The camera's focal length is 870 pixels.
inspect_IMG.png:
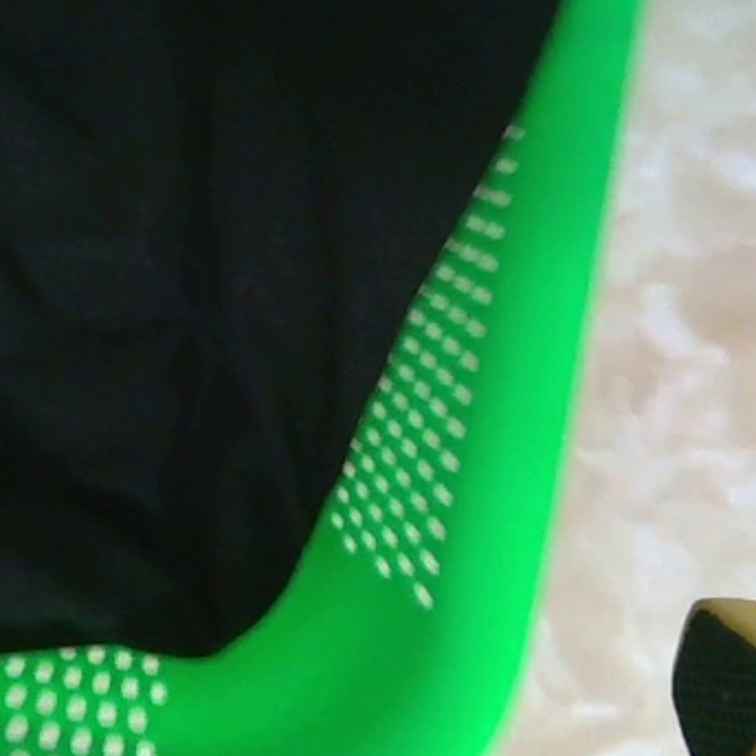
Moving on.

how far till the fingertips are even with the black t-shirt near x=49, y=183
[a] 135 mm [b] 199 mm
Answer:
[a] 135 mm
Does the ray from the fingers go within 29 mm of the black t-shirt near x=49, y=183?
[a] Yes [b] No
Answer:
[b] No
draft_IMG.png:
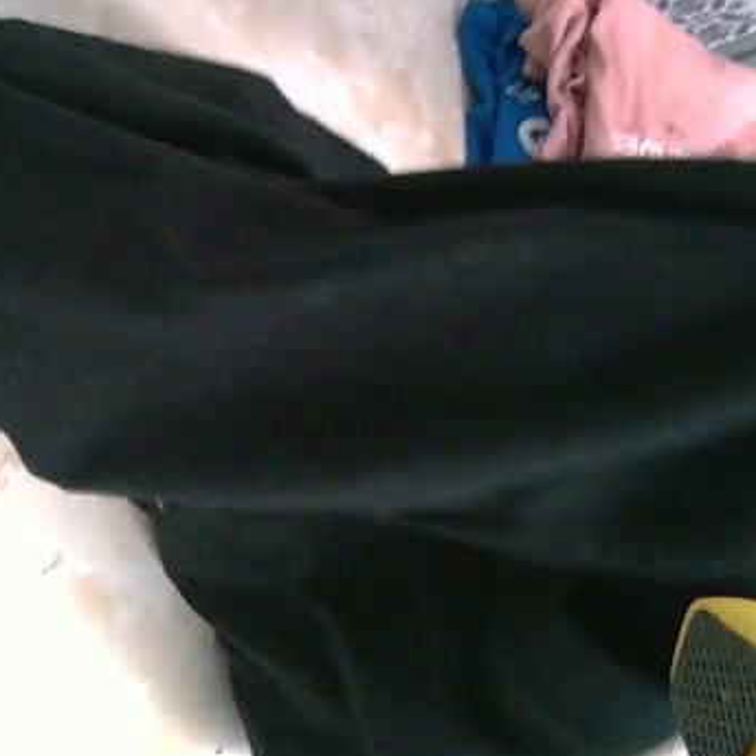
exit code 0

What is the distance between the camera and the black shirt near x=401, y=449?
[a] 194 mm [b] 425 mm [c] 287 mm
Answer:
[a] 194 mm
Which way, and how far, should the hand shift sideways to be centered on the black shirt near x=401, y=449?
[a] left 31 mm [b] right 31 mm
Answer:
[b] right 31 mm
